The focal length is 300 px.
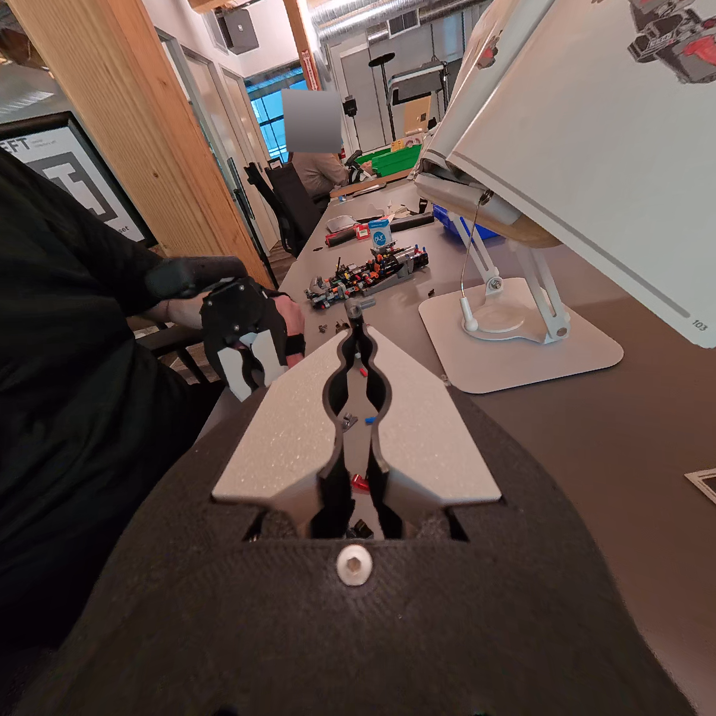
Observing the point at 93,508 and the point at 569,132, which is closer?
the point at 569,132

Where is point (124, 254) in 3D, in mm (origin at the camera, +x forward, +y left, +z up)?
(426, 331, 146)

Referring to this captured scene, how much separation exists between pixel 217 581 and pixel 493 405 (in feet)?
0.926

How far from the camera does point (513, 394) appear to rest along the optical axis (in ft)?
0.952

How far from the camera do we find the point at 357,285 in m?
0.573

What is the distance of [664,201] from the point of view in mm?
134

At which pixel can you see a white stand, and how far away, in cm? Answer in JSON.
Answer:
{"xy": [519, 348], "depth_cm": 33.4}

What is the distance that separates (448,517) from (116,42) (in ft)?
3.094

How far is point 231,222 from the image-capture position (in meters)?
0.833

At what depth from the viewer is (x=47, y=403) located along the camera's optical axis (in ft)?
0.874

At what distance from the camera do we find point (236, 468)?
0.069 m

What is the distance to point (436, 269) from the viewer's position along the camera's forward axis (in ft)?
1.894

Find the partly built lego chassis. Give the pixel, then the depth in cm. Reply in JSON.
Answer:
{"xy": [368, 273], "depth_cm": 59.0}

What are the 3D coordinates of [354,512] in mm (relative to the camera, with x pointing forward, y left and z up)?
(240, 3, -123)

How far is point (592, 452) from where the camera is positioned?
22.7 cm

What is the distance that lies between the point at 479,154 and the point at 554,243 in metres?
0.077

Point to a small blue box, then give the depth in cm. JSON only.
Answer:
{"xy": [379, 232], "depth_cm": 71.0}

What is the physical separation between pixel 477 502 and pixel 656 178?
17.2 cm

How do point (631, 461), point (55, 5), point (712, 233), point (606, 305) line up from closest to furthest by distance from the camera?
point (712, 233) < point (631, 461) < point (606, 305) < point (55, 5)

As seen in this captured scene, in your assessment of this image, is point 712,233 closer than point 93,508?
Yes

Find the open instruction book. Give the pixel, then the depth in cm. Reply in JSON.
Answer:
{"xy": [581, 135], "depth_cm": 15.4}
